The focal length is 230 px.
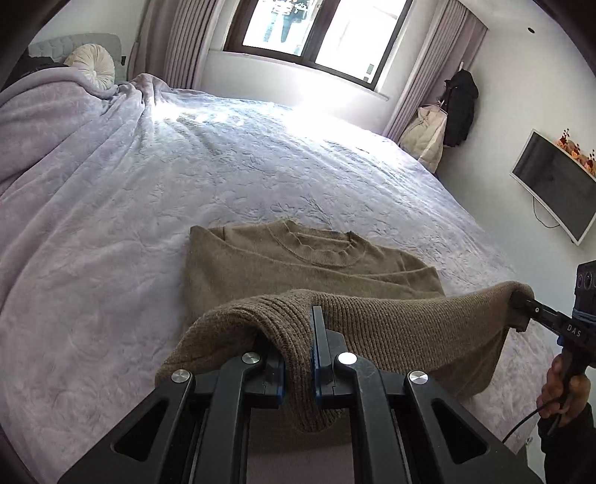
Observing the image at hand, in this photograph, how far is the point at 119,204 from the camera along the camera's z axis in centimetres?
29.8

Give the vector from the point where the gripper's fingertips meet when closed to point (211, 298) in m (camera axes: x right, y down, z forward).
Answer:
(-0.099, 0.015, 0.113)

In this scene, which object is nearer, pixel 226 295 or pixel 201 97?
pixel 226 295

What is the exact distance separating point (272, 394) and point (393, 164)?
3.319ft

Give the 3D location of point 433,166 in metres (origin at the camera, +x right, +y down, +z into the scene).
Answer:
(1.071, -0.696, 1.521)

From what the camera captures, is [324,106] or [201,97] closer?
[201,97]

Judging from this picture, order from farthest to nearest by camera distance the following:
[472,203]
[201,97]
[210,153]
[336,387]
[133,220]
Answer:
[472,203]
[201,97]
[210,153]
[133,220]
[336,387]

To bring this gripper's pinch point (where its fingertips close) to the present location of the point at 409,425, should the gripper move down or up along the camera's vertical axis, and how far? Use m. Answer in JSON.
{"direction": "down", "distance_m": 0.018}

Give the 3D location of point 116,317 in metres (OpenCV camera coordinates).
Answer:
(-0.193, 0.067, 0.180)

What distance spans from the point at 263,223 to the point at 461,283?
43.2 cm

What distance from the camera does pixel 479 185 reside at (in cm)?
130.2

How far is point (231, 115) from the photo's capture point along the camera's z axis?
79.5cm

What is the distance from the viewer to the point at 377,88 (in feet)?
4.92

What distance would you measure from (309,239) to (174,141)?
0.47m

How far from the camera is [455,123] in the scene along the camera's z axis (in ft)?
4.30

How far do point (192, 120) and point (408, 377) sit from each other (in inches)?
34.70

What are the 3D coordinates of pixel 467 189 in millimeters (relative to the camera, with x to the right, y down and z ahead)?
(1328, -510, 1404)

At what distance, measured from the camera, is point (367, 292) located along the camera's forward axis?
32.2 centimetres

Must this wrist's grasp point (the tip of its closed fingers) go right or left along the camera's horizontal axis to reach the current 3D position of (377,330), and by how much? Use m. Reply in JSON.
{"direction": "right", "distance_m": 0.045}

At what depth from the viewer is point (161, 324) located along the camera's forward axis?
0.20 metres

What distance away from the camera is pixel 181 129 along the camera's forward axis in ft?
1.89

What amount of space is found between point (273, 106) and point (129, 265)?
3.822 feet

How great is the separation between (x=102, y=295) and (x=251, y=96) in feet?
5.55

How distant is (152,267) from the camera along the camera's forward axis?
24.1 centimetres

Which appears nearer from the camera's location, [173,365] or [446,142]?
[173,365]

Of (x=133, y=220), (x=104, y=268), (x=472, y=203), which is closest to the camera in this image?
(x=104, y=268)

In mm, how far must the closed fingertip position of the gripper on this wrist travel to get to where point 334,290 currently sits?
184
